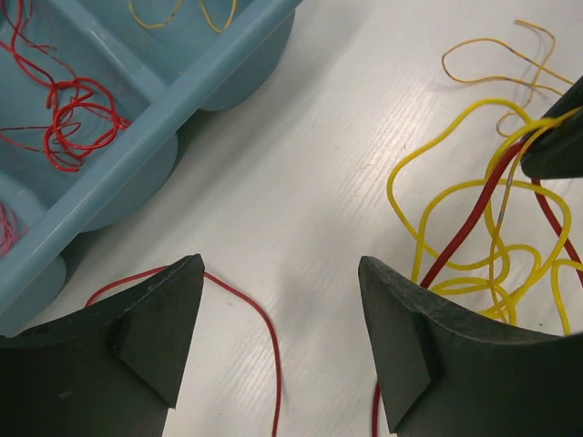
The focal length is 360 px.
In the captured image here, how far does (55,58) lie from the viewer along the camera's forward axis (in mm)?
303

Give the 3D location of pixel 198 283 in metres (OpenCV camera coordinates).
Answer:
(-0.040, 0.025, 0.149)

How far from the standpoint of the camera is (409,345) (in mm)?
90

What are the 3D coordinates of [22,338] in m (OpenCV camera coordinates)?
(-0.053, 0.023, 0.069)

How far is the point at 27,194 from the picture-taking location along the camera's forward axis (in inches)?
9.40

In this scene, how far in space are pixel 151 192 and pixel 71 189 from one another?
0.085 m

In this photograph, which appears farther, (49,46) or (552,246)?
(49,46)

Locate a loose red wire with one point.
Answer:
(266, 319)

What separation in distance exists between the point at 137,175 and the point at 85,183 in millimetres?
47

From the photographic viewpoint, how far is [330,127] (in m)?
0.270

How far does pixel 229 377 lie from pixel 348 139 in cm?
19.2

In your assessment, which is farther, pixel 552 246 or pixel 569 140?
pixel 552 246

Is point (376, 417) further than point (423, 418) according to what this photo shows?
Yes

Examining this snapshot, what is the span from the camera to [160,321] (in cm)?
10.6

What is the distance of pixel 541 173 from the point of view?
0.127 m

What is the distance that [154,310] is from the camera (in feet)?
0.334

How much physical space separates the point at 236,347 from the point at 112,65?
21.3cm

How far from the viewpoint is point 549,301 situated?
227mm
